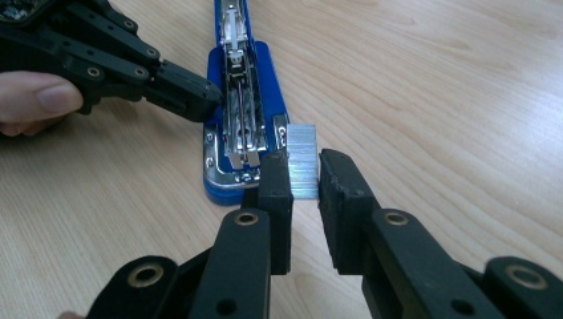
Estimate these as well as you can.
Which of point [303, 247] or point [434, 109] is the shorter distance from the camera?
Answer:
point [303, 247]
How far from point [268, 134] is point [434, 109] in millimetres? Just the number.
Answer:
120
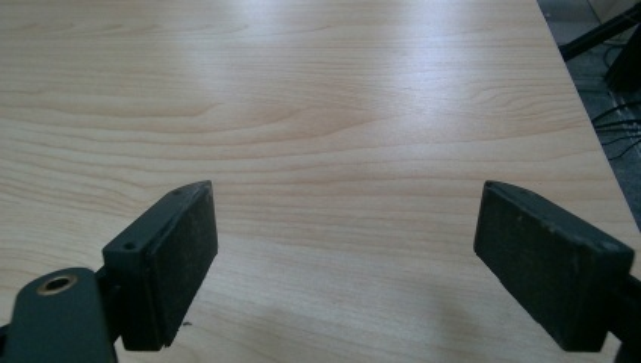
Which of point [451, 155] or point [295, 112] is the shorter distance from the camera?
Answer:
point [451, 155]
How far from point [451, 155] is point [153, 227] in millimetres? Just the number.
Answer:
131
